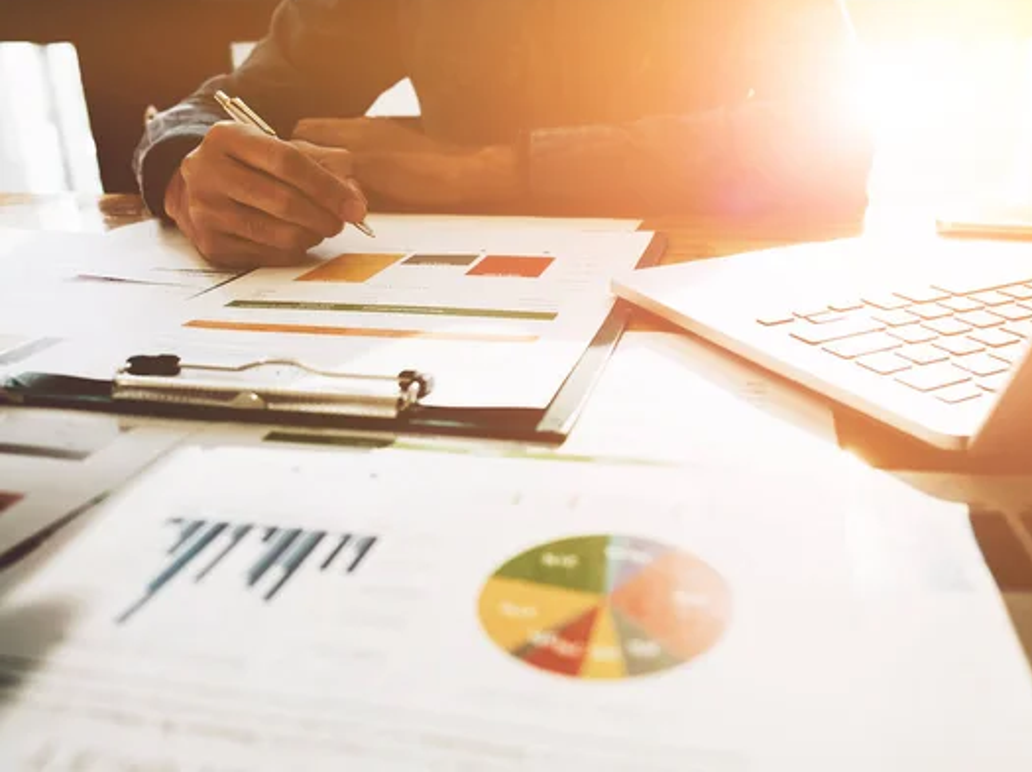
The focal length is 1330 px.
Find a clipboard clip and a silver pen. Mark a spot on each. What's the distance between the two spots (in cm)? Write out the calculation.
Clipboard clip: at (270, 386), depth ~ 47.5 cm
Silver pen: at (262, 126), depth ~ 72.0 cm
Gap in the image plane ~ 15.3 cm
Depth gap = 72.0 - 47.5 = 24.5 cm
Distance = sqrt(gap in the image plane**2 + depth gap**2) = sqrt(15.3**2 + 24.5**2) = 28.9 cm
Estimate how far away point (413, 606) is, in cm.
37.0
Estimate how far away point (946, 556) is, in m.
0.390
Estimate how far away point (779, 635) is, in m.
0.361
